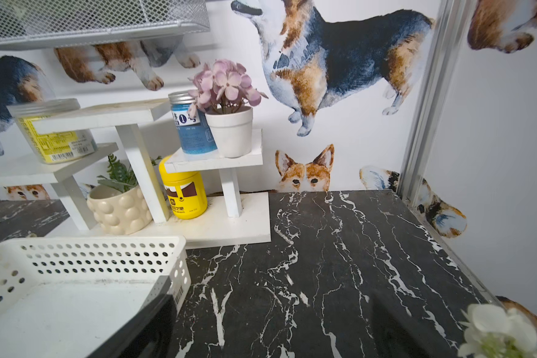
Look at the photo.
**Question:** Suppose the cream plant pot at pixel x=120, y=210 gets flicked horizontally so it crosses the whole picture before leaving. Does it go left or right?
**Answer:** right

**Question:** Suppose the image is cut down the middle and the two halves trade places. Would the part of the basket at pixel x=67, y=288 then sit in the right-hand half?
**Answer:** yes

